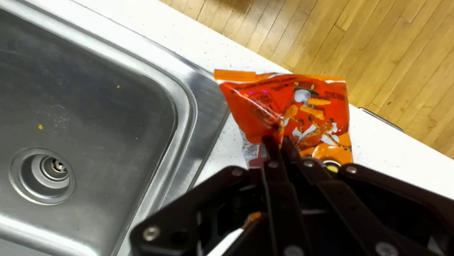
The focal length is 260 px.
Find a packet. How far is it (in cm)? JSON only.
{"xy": [319, 107], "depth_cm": 17.1}
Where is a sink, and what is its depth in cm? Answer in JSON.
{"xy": [88, 121], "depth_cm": 43.6}
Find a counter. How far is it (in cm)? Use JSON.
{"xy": [386, 160], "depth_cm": 34.2}
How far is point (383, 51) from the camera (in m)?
1.18
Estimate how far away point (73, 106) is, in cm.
42.7
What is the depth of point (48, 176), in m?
0.49
